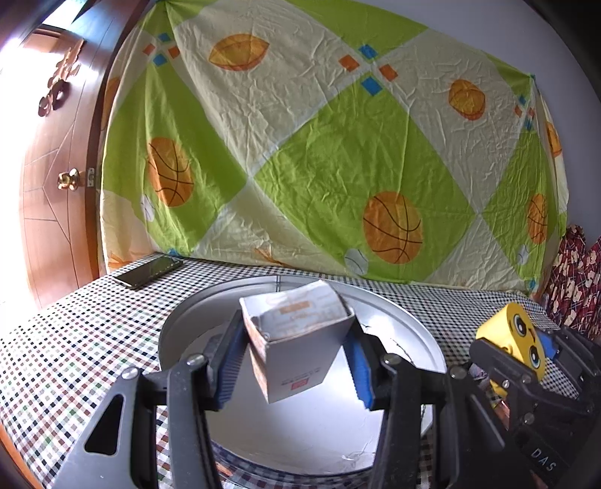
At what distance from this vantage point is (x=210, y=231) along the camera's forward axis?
19.41 inches

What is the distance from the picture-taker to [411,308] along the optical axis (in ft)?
1.329

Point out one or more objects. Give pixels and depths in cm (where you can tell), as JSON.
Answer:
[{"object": "basketball-print sheet", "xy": [319, 151], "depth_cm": 42.5}, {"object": "dark phone", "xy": [148, 271], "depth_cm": 41.0}, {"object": "wooden door", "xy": [56, 169]}, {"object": "checked cloth", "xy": [75, 339]}, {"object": "round silver tray", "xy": [180, 327], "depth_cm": 21.6}, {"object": "small white cardboard box", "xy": [296, 339], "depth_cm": 8.6}]

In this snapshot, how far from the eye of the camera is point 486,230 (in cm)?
44.3

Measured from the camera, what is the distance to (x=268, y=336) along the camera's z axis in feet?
0.276

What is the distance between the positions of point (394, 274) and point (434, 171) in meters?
0.263

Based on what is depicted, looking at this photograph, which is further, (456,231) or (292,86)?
(456,231)

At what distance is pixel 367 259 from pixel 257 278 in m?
0.293

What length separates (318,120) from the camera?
1.314 ft

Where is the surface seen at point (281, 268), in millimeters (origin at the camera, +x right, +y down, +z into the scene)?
(-28, 25, 532)

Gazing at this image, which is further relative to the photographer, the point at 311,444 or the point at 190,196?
the point at 190,196

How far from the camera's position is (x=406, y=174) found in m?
0.424

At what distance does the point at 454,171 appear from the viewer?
41.0cm

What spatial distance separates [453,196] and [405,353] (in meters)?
0.399

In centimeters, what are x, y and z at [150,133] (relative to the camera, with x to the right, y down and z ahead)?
(-33.9, -29.3, 40.7)

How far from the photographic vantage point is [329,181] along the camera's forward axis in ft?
1.452

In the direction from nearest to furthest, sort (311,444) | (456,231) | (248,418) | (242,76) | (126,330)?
(311,444), (248,418), (126,330), (242,76), (456,231)

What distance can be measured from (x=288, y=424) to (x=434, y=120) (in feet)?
1.963
